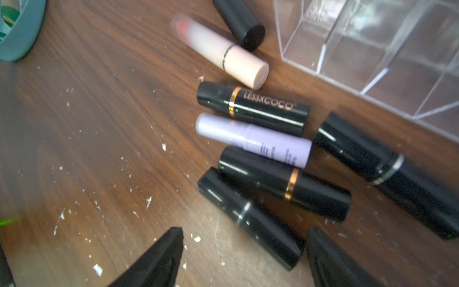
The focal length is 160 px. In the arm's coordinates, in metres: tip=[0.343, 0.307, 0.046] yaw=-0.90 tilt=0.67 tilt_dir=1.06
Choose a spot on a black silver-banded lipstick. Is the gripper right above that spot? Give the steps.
Black silver-banded lipstick: pixel (248, 216)
Where the gripper would land: (241, 230)
Offset right in the picture: about 0.005 m
Offset up in the picture: about 0.009 m
Picture right, in the arm's axes = (cos(yaw), sin(yaw)) = (cos(-0.90), sin(-0.90)) = (0.622, -0.783)
Picture up, in the arm's axes = (-sin(yaw), cos(yaw)) = (0.783, 0.622)
Move = offset right * picture right + offset up * picture up = 0.005 * (0.622, -0.783) + 0.009 * (0.783, 0.622) = (0.010, 0.002) m
New position = tip + move = (0.343, 0.307) + (0.010, 0.002) = (0.353, 0.309) m
Length of the move = sqrt(0.010^2 + 0.002^2) = 0.010 m
Lined up (within 0.02 m)? 0.010 < 0.02, so yes
